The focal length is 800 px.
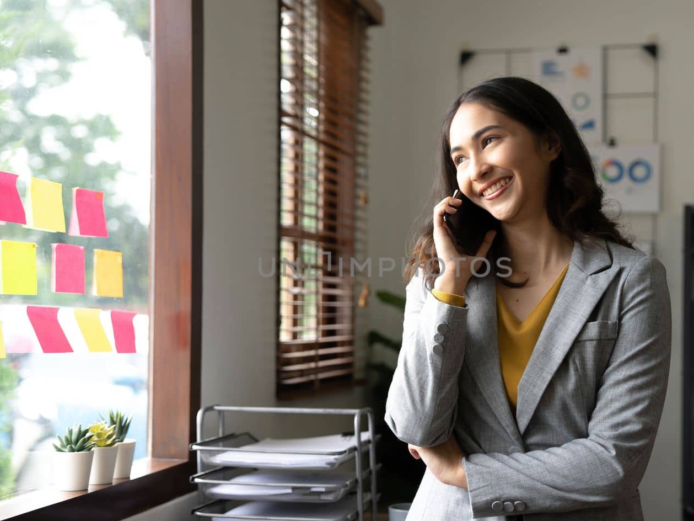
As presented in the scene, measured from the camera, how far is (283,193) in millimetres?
2636

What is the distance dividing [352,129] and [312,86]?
382 millimetres

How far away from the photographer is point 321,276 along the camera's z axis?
9.56ft

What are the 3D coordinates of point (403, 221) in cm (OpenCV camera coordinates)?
(27, -19, 385)

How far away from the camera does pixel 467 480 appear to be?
3.64ft

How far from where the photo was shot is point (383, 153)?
148 inches

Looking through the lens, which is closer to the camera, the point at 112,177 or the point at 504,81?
the point at 504,81

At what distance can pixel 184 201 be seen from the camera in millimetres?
1925

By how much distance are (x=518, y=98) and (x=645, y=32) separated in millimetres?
2803

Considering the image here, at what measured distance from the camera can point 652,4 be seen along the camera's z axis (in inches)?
143

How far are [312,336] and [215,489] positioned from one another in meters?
1.20

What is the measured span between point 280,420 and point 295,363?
0.72ft

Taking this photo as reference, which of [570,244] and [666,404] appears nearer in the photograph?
[570,244]

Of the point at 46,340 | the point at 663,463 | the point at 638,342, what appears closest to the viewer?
the point at 638,342

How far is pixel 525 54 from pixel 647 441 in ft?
9.86

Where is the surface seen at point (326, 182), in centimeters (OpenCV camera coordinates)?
(-8, -30, 310)

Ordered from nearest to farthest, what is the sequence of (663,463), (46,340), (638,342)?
(638,342) < (46,340) < (663,463)

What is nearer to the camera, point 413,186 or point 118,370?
point 118,370

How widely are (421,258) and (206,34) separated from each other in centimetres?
102

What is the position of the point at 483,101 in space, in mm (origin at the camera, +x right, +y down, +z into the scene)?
(205, -240, 1199)

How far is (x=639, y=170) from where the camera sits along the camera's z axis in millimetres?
3592

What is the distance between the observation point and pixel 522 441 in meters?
1.13

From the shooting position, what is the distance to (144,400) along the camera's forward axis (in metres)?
1.93
